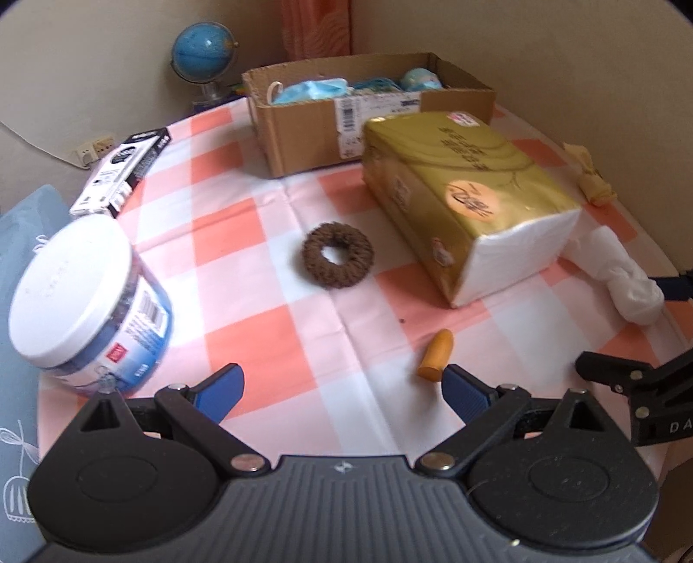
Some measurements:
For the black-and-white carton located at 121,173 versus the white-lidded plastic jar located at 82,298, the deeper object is the black-and-white carton.
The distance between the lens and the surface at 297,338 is 17.9 centimeters.
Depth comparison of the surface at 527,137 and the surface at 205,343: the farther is the surface at 527,137.
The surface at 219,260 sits 21.7 centimeters from the camera.
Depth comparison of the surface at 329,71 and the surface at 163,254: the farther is the surface at 329,71.
